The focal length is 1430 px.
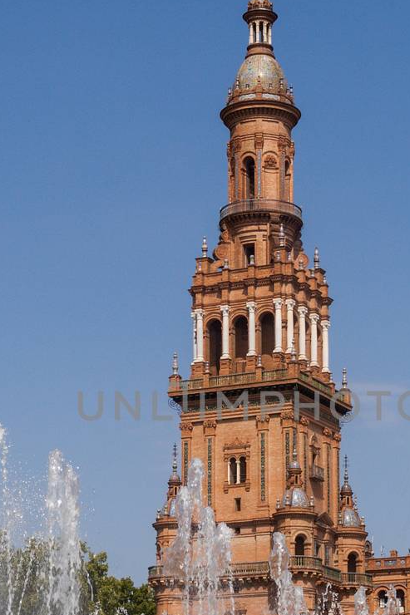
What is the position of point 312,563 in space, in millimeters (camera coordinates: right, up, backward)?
(5837, -14004, -77128)

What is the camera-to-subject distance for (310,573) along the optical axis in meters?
76.7

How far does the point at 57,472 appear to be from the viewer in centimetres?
3527

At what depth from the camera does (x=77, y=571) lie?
4177 cm

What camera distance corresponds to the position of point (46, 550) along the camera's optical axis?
204ft

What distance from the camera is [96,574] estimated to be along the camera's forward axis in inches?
3109

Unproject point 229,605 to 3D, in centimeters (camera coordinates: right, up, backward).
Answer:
(131, -1646, -7804)

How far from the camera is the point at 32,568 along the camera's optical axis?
66056 millimetres

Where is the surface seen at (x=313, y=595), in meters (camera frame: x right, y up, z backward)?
(5.95, -15.79, -77.32)

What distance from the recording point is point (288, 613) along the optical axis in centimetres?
7608

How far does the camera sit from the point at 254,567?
3063 inches

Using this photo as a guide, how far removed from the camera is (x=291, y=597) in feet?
250
